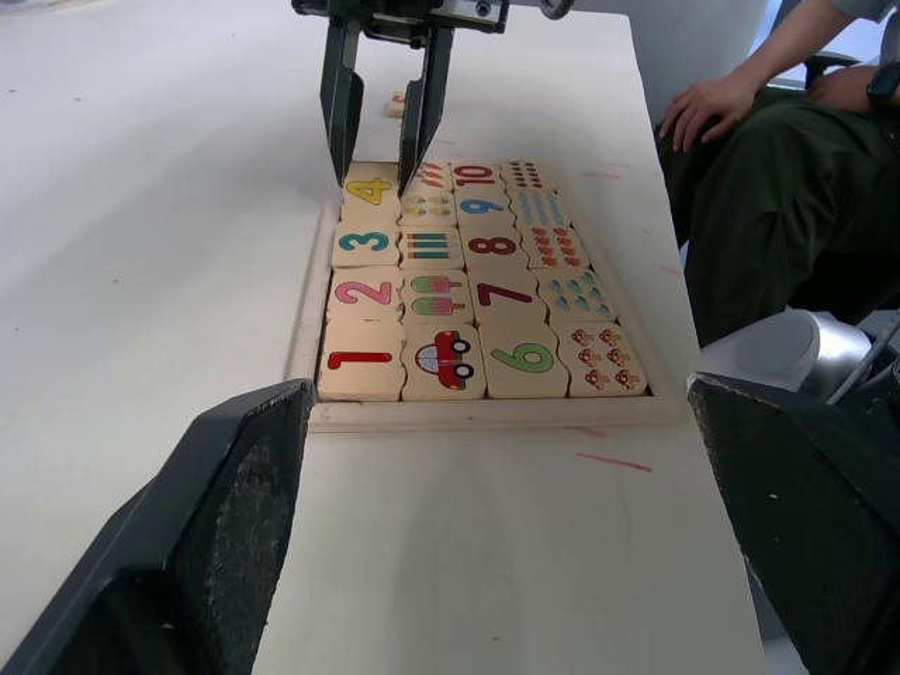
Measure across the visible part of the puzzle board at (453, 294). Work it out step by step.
True size ≈ 12.9 cm
Edge pixels: (304, 297), (620, 291)
Apparent size = √((620 - 304)² + (297 - 291)²) = 316 px
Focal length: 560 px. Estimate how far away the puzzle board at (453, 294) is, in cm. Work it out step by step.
Depth = focal length × true size / apparent size = 560 × 12.9 / 316 = 22.9 cm
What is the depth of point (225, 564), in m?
0.065
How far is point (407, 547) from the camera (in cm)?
14.3
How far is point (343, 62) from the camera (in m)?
0.265
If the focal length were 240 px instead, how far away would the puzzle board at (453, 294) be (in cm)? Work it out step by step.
Depth = focal length × true size / apparent size = 240 × 12.9 / 316 = 9.8 cm
